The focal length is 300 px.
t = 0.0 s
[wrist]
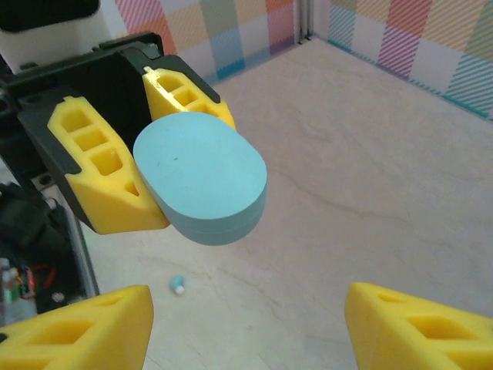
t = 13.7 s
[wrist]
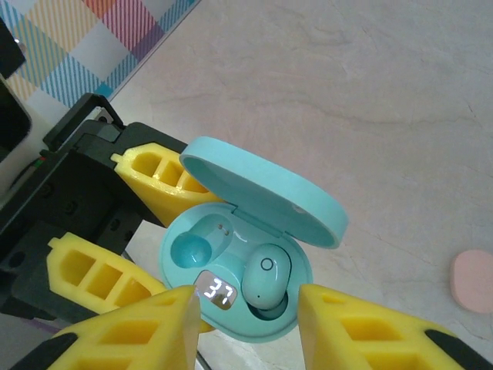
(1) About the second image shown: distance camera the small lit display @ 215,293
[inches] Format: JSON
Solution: {"value_in": 4.1}
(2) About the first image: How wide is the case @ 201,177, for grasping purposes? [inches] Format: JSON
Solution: {"value_in": 1.6}
